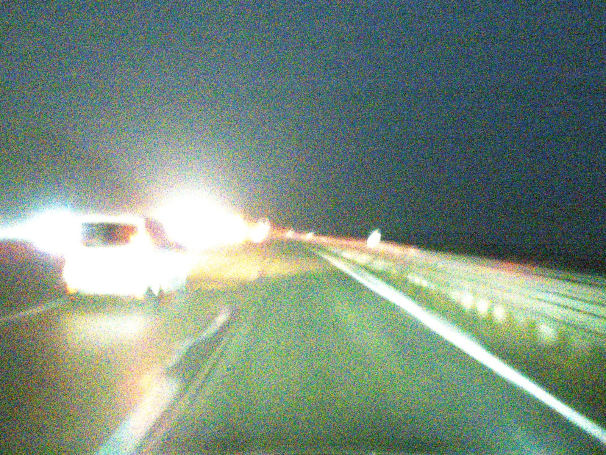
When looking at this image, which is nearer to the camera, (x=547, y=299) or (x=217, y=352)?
(x=217, y=352)

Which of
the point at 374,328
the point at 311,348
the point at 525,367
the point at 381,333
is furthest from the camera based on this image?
the point at 374,328

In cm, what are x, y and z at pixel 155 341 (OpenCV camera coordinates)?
(-205, 150, 851)

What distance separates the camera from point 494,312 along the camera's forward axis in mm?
11797

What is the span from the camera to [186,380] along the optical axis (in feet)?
21.0

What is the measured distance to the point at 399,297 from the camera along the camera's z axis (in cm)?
1462

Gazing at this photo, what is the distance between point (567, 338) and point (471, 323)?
2.20 metres

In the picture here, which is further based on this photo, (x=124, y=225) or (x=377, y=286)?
(x=377, y=286)

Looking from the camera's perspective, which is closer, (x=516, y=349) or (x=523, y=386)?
(x=523, y=386)

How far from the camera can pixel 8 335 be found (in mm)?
8818

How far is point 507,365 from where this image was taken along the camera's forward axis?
7.22 meters

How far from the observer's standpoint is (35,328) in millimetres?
9840

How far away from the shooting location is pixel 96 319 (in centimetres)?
1034

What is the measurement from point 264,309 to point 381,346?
433 centimetres

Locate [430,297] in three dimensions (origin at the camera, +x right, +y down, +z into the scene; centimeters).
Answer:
(294, 154, 1403)

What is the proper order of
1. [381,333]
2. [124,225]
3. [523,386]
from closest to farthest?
[523,386] < [381,333] < [124,225]

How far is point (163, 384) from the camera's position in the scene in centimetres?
617

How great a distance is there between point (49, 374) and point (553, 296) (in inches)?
246

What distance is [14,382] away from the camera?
20.5ft

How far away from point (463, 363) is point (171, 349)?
3.72 meters

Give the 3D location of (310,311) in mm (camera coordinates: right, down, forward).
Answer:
(136, 1554, 11950)

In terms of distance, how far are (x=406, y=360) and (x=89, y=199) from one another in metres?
6.45

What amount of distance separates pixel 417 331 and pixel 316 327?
1.60m
